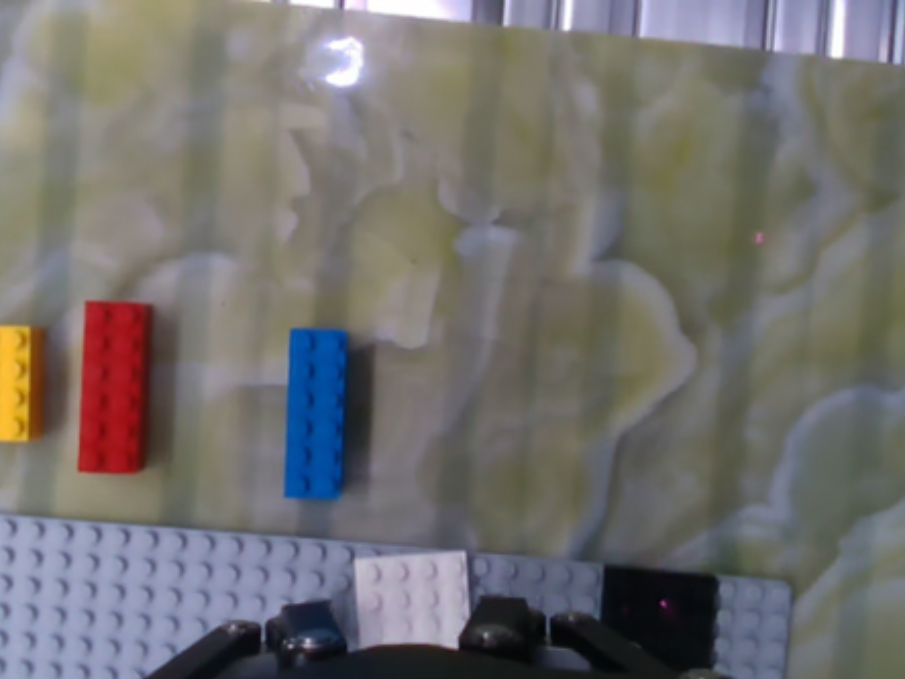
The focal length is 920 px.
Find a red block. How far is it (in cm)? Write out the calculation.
Pixel: (117, 323)
Opposite edges: (111, 471), (119, 302)
Size in the image = √((119 − 111)² + (471 − 302)²) = 169 px
True size ≈ 4.6 cm
Depth = focal length × true size / size in the image = 920 × 4.6 / 169 = 25.0 cm
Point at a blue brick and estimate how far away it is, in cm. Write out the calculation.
Pixel: (316, 378)
Opposite edges: (312, 499), (319, 332)
Size in the image = √((319 − 312)² + (499 − 332)²) = 167 px
True size ≈ 4.7 cm
Depth = focal length × true size / size in the image = 920 × 4.7 / 167 = 25.9 cm
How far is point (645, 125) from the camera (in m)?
0.268
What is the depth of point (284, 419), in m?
0.266
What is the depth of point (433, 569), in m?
0.262
